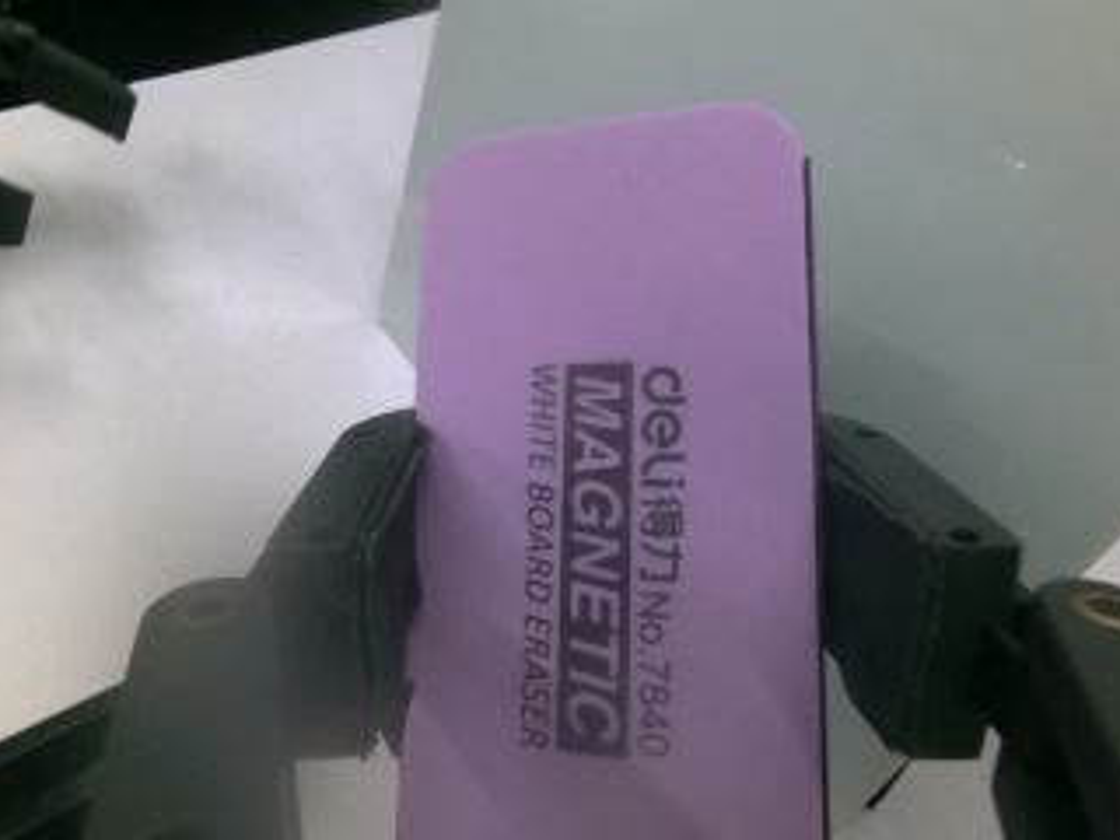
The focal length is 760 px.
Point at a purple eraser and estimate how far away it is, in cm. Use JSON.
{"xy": [614, 722], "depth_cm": 7.5}
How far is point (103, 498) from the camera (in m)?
0.228
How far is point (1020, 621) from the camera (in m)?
0.067
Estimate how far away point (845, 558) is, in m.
0.079
